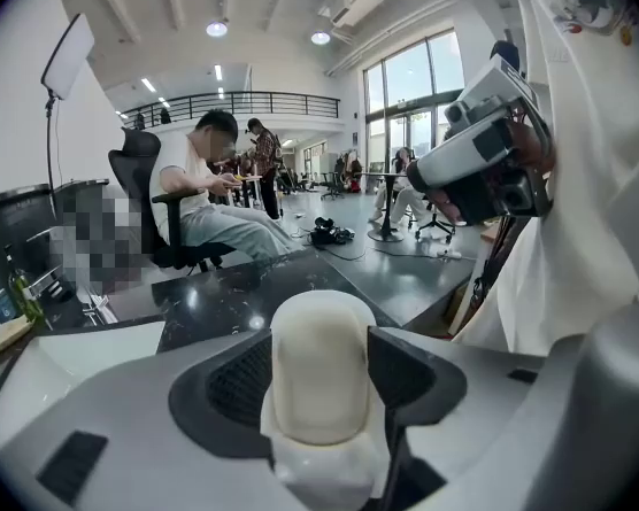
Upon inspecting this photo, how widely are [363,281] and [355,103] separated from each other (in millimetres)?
6246

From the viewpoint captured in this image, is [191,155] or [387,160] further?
[387,160]

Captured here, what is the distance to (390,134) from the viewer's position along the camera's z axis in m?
4.365

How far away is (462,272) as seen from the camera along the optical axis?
1.296m

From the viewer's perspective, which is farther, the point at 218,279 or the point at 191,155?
the point at 191,155

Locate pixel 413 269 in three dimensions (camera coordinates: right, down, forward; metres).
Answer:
(0.803, 0.124, 1.389)

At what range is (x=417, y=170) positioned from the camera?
0.342 ft

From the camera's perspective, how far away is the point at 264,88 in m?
4.050

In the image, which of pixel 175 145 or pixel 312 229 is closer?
pixel 175 145

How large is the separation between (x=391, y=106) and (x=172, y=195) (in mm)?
5923

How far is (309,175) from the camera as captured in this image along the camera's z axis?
19.127ft

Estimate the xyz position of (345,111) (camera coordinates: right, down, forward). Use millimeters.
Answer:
(936, -5096, 5009)

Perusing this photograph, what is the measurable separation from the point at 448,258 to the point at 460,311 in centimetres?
75.3

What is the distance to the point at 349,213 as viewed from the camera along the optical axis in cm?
311.1

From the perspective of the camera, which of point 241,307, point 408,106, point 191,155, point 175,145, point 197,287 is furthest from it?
point 408,106

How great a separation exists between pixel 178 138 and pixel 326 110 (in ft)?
21.258

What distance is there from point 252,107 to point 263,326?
6557 mm

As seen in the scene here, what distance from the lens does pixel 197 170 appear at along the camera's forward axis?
2.459 ft

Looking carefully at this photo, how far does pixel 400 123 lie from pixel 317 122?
2788 millimetres

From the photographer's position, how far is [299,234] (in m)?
2.154

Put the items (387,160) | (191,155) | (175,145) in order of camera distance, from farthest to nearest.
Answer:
(387,160) → (191,155) → (175,145)

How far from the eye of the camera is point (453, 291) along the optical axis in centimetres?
112.7

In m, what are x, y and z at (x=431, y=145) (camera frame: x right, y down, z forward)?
(2.834, -2.742, 3.440)
